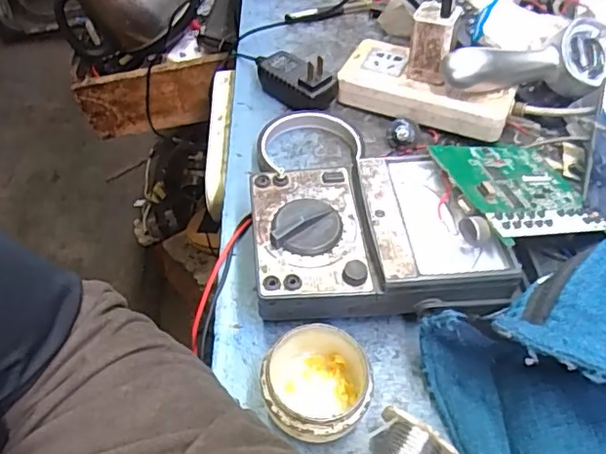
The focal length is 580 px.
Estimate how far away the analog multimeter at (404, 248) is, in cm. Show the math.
Edges: (256, 283), (520, 264)
Actual size: about 18.1 cm
Size in the image = sqrt((520 - 256)^2 + (283 - 264)^2) = 265 px
Depth = focal length * actual size / size in the image = 580 * 18.1 / 265 = 39.6 cm
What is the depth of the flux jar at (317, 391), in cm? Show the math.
Edges: (316, 323), (316, 443)
Actual size: about 7.1 cm
Size in the image = 443 - 323 = 120 px
Depth = focal length * actual size / size in the image = 580 * 7.1 / 120 = 34.3 cm
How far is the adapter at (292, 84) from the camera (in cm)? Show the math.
Edges: (259, 80), (338, 80)
Actual size: about 7.2 cm
Size in the image = 338 - 259 = 79 px
Depth = focal length * actual size / size in the image = 580 * 7.2 / 79 = 52.9 cm
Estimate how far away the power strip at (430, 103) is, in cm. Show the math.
Edges: (341, 67), (511, 112)
Actual size: about 15.5 cm
Size in the image = sqrt((511 - 341)^2 + (112 - 67)^2) = 176 px
Depth = focal length * actual size / size in the image = 580 * 15.5 / 176 = 51.1 cm
